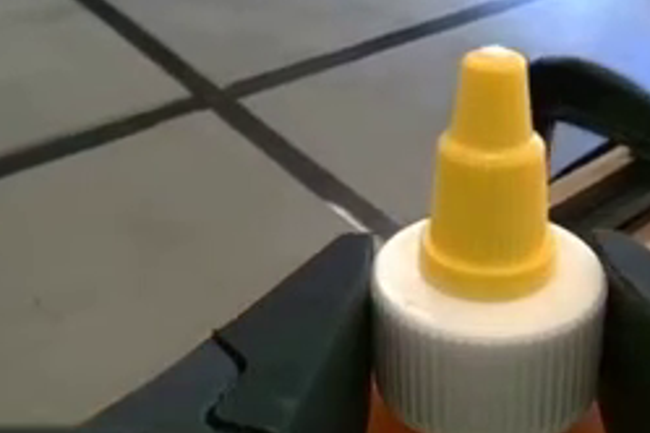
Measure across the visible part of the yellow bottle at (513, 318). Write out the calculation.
True size ≈ 2.4 cm
Endpoints: (377, 318), (601, 318)
Size in pixels = 601 - 377 = 224 px
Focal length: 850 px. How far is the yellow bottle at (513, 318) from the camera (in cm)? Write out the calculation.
Distance from the camera = focal length × true size / size in pixels = 850 × 2.4 / 224 = 9.1 cm
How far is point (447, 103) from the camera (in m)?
2.043
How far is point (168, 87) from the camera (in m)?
1.985
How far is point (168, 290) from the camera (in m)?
1.423
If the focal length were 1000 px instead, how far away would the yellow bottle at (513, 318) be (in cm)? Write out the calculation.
Distance from the camera = focal length × true size / size in pixels = 1000 × 2.4 / 224 = 10.7 cm
